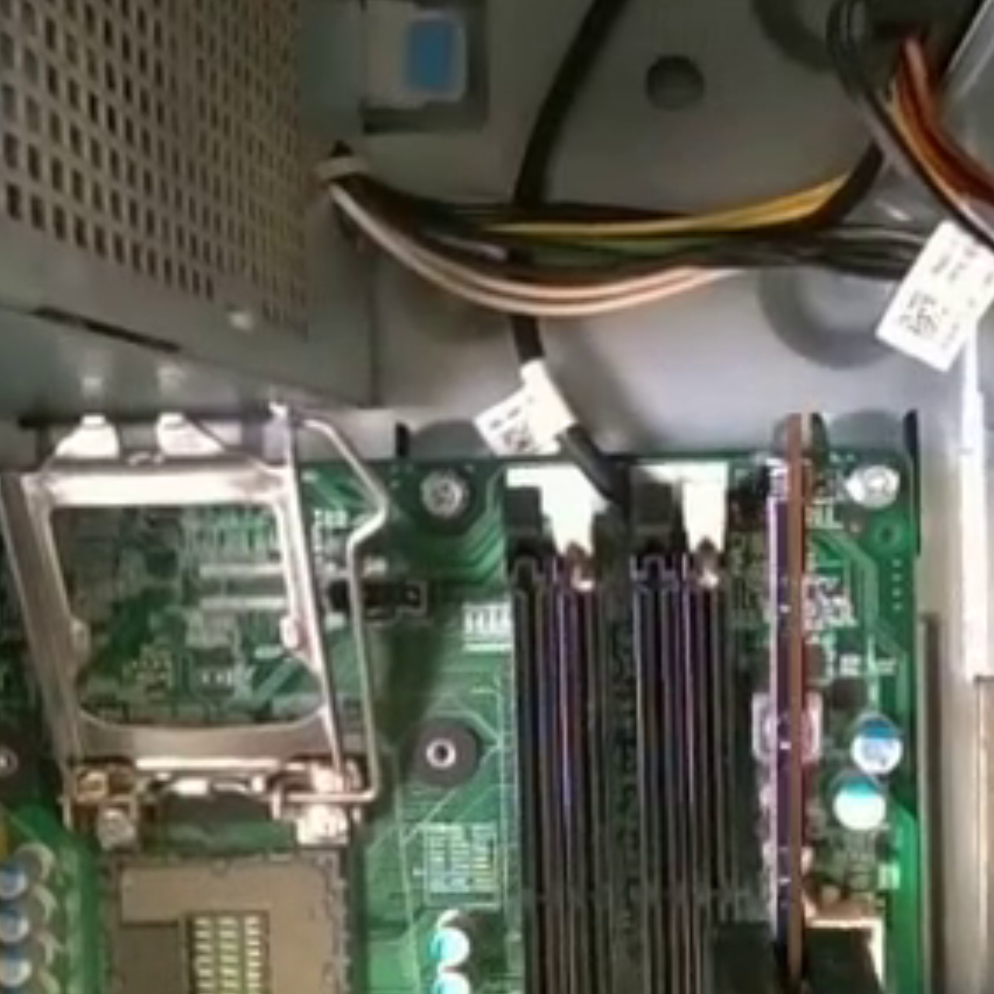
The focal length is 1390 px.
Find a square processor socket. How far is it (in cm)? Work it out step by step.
Pixel: (222, 946)
Edges: (114, 979), (341, 973)
Size in pixels = sqrt((341 - 114)**2 + (979 - 973)**2) = 227 px
Actual size ~ 3.8 cm
Distance = focal length * actual size / size in pixels = 1390 * 3.8 / 227 = 23.3 cm
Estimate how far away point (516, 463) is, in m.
0.231
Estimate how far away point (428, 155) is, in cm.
23.9
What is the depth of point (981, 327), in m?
0.235
